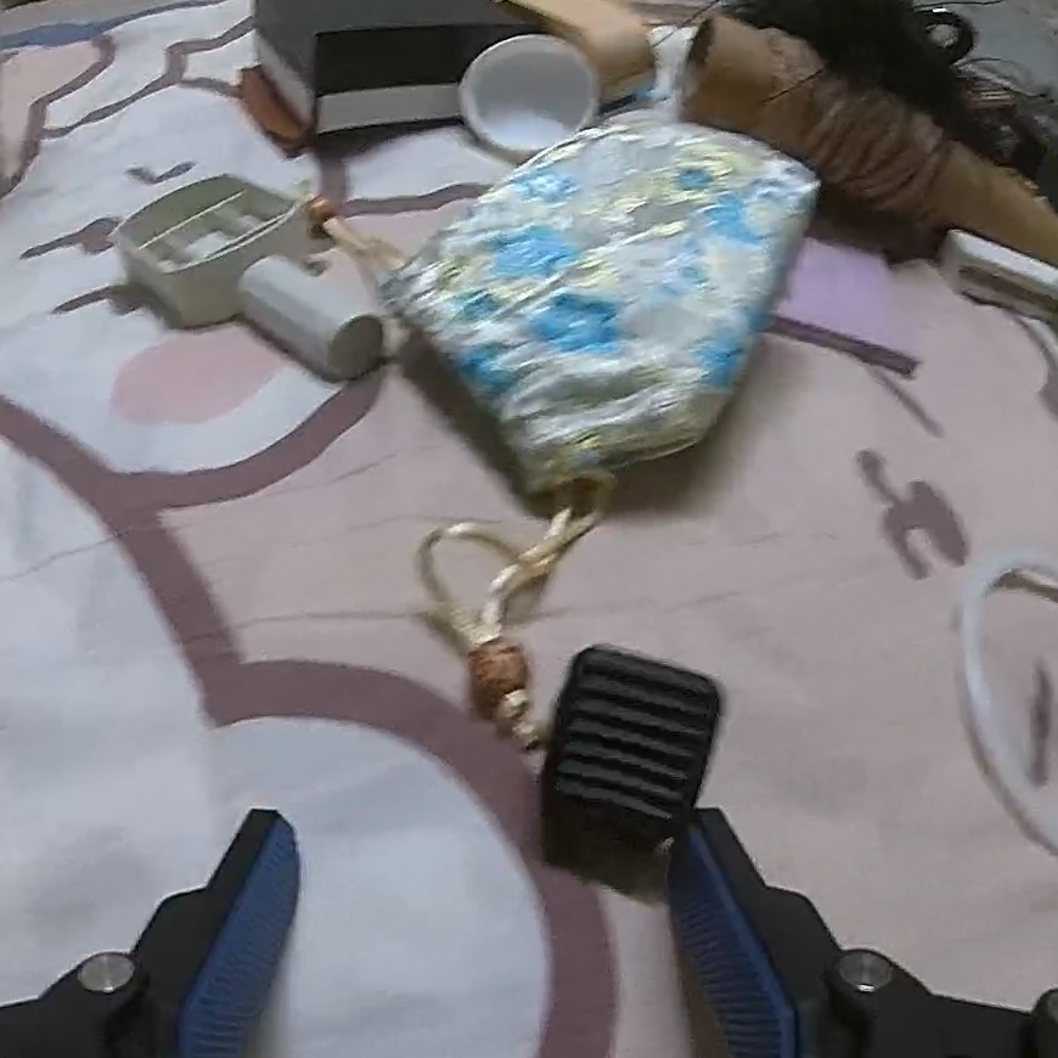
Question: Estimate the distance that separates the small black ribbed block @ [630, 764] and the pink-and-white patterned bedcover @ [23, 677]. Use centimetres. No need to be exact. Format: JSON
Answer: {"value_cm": 12}

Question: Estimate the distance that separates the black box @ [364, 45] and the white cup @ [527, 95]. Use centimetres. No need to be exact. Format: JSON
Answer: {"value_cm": 6}

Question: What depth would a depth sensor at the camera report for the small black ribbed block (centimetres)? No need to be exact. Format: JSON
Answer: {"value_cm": 11}

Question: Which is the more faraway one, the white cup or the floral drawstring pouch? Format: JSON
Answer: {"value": "white cup"}

